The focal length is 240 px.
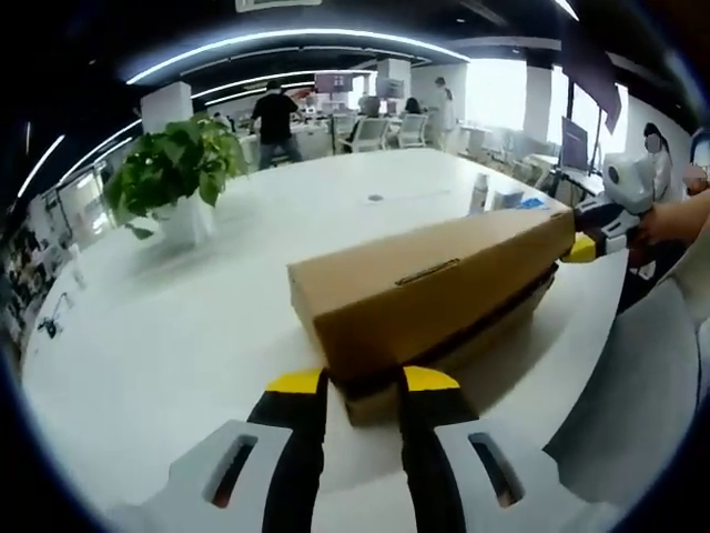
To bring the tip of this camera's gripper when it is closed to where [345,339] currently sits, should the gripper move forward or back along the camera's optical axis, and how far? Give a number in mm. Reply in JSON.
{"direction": "back", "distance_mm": 27}

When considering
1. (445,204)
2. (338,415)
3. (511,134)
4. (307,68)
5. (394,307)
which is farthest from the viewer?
(307,68)

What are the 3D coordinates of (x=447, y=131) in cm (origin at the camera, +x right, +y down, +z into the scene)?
(137.4, -217.3, 322.0)

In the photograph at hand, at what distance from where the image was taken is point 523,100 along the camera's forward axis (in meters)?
2.982

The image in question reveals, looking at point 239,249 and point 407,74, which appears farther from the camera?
point 407,74

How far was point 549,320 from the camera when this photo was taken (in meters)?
0.260

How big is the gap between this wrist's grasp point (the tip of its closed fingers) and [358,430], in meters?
0.119

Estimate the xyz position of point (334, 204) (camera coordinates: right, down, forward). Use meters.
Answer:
(-0.073, -0.149, 0.570)

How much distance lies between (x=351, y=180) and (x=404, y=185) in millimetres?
175

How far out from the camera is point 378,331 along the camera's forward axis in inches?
3.98

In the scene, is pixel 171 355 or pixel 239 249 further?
pixel 239 249

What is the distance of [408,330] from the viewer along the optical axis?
0.352ft

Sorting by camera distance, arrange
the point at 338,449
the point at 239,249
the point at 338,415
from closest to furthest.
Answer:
1. the point at 338,449
2. the point at 338,415
3. the point at 239,249

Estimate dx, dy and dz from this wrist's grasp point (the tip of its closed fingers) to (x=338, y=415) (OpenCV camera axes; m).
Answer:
(-0.022, 0.097, 0.069)

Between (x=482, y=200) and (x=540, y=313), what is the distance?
274 mm

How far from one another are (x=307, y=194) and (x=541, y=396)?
0.682 meters

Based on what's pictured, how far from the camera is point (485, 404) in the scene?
7.38 inches

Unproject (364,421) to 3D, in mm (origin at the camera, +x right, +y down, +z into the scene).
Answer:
(1, 149, 187)

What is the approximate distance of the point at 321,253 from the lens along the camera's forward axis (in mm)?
406

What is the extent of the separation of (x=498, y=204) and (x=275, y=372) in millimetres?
571

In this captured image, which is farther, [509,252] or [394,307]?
[509,252]

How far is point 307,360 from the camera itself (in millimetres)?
243

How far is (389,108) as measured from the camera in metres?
3.129

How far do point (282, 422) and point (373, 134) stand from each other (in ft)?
9.513

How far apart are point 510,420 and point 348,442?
6.55 inches

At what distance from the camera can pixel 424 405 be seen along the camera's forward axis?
0.071 m

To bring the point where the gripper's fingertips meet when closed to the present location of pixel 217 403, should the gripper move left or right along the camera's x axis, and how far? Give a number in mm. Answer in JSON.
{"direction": "left", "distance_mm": 159}
